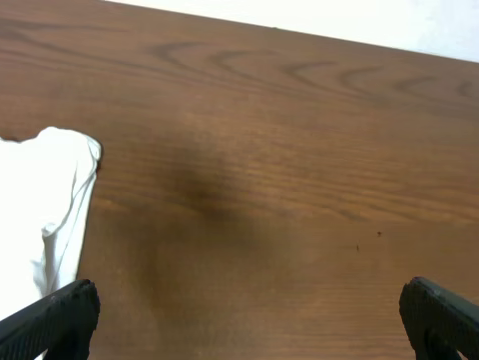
Input: Check the distance from my fingertips to the wrinkled cloth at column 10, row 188. In m, please. Reply in plain English.
Output: Straight-line range from the fingertips to the wrinkled cloth: 0.291 metres.
